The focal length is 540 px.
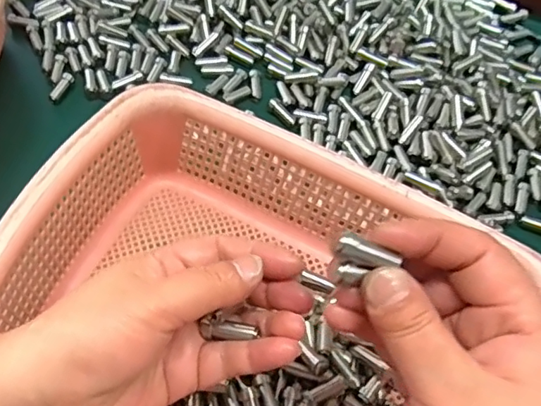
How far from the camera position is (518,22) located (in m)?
0.543

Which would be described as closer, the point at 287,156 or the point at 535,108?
the point at 287,156

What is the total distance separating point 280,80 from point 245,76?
0.095 feet

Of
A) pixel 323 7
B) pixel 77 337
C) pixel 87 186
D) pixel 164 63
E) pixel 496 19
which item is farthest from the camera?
pixel 496 19

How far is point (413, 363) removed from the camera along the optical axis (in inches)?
7.61

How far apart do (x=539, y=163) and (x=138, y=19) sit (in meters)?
0.342

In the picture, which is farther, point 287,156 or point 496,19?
point 496,19

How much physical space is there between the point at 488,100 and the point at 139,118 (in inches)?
11.14

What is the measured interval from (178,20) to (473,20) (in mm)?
264

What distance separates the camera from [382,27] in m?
0.486

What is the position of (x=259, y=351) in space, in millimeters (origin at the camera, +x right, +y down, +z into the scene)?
(-5, 62, 224)

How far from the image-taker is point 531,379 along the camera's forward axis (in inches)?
7.66

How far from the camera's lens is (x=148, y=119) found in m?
0.332

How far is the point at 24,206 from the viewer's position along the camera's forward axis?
0.911 ft

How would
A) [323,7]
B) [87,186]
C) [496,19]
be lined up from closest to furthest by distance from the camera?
[87,186] → [323,7] → [496,19]

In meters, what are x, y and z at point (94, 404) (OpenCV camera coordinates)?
(-0.068, 0.079, 0.198)

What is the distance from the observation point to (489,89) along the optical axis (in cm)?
46.9

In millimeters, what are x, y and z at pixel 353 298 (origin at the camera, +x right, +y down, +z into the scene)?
(31, 37, 213)

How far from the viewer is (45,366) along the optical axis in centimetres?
18.7

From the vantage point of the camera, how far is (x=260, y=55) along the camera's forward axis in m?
0.464

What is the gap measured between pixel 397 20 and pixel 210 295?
358mm

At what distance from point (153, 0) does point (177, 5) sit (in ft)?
0.073

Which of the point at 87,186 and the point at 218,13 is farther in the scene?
the point at 218,13
